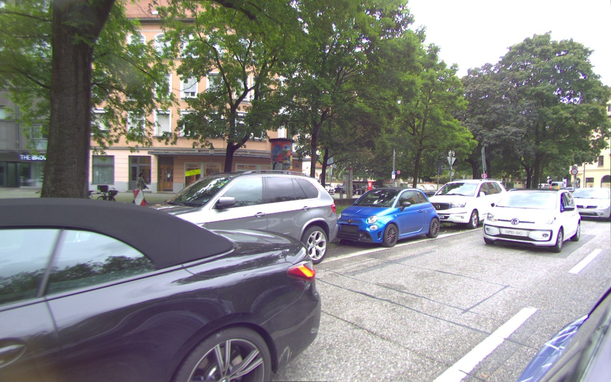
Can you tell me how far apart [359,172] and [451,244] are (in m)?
39.6

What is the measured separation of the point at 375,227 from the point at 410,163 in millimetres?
40120

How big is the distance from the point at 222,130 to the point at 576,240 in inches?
616

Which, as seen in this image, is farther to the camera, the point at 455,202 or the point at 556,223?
the point at 455,202

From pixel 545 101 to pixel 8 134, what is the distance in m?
53.8

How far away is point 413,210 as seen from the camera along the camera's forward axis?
8540 mm

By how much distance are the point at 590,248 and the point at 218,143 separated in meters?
26.8

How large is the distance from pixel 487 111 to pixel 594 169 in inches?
2276

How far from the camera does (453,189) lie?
1361 centimetres

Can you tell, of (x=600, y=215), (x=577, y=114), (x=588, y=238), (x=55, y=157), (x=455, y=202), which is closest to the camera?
(x=55, y=157)

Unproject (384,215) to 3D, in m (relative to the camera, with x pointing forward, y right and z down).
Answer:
(7.85, 2.08, 0.67)

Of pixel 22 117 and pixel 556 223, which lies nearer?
pixel 556 223

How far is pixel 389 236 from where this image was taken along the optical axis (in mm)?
7934

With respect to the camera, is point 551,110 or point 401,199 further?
point 551,110

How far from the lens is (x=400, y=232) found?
8186 mm

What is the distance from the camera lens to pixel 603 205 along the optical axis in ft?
47.0

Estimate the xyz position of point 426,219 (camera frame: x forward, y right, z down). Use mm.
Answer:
(9004, 3563, 874)

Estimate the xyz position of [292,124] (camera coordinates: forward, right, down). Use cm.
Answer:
(1759, -51, -338)

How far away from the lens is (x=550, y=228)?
7232mm

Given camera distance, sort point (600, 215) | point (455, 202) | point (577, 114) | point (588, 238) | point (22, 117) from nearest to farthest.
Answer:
1. point (588, 238)
2. point (455, 202)
3. point (600, 215)
4. point (22, 117)
5. point (577, 114)

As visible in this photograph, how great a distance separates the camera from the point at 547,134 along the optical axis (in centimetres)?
3409

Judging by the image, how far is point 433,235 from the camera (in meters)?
9.34

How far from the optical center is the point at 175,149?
29.6m
